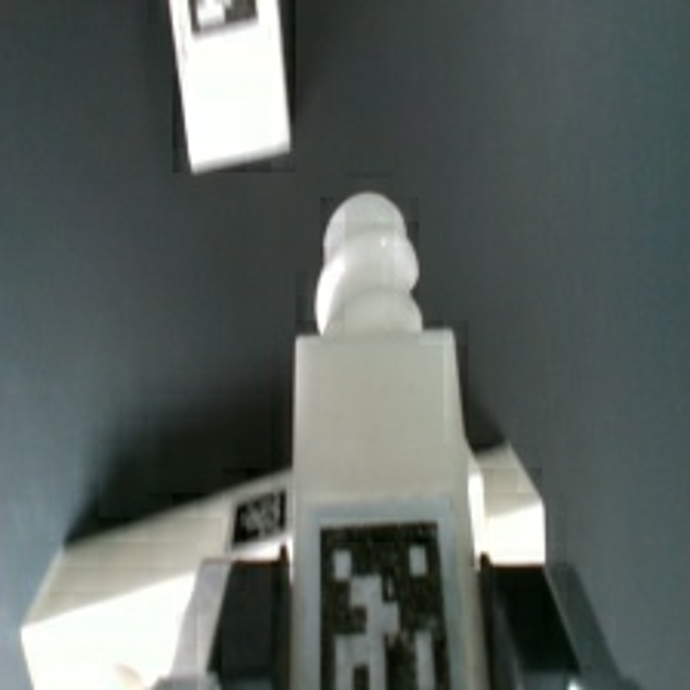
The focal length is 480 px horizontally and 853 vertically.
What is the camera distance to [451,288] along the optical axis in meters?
0.196

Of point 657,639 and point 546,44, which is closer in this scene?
point 546,44

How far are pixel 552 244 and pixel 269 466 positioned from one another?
0.126m

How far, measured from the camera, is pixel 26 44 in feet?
0.543

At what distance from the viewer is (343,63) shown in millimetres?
178

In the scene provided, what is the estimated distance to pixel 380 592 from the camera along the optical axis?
0.077 m

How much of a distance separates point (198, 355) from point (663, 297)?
0.193 meters

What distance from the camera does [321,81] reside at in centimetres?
17.8

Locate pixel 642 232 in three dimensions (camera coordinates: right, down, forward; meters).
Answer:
(0.121, -0.025, 0.202)

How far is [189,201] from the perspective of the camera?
17.9 cm

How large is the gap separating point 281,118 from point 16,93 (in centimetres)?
9.6

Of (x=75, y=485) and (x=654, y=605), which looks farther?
(x=654, y=605)

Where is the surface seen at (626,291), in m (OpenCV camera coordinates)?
(0.116, -0.011, 0.205)

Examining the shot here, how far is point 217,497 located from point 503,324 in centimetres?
12.4

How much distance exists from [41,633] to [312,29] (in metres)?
0.155

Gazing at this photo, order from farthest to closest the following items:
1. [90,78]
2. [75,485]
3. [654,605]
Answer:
[654,605] → [75,485] → [90,78]

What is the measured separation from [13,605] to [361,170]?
0.558ft

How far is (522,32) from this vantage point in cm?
18.4

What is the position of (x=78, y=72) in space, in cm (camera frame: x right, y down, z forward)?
(-9.4, -5.2, 16.9)

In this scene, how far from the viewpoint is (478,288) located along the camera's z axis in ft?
0.646

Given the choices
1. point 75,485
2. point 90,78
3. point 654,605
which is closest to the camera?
point 90,78

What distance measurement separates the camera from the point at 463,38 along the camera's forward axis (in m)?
0.182

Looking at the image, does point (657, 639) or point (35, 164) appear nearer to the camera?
point (35, 164)
